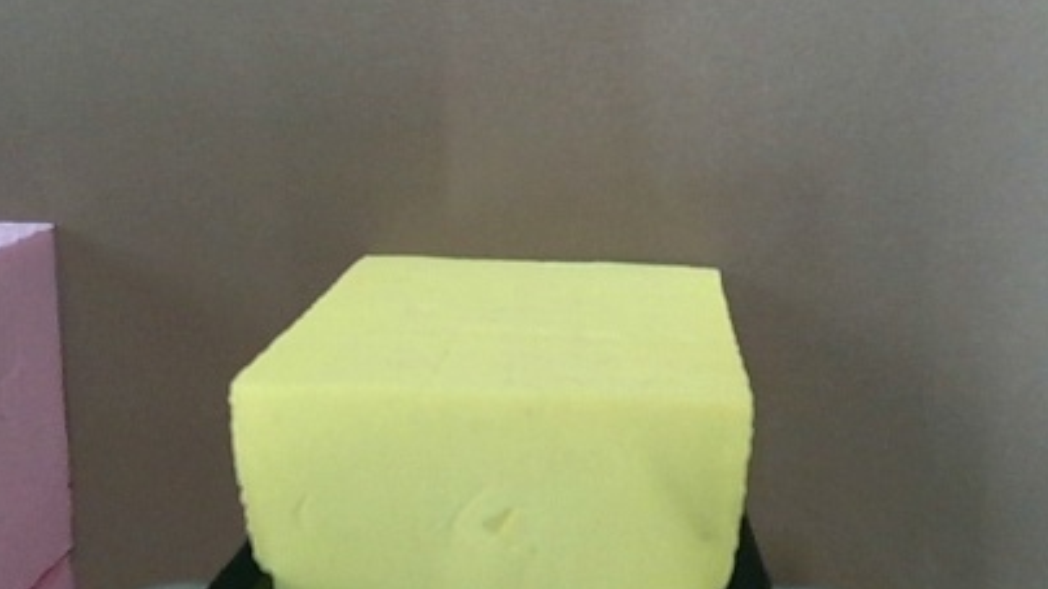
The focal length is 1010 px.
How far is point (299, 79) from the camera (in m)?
0.17
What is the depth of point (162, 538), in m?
0.19
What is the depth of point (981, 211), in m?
0.17
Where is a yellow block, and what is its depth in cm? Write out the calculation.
Position in the image: (494, 452)
Opposite edges: (250, 529), (735, 529)
Apparent size = 735 - 250 = 485 px
Real size ≈ 5.9 cm
Distance from the camera = focal length × real size / apparent size = 1010 × 5.9 / 485 = 12.3 cm
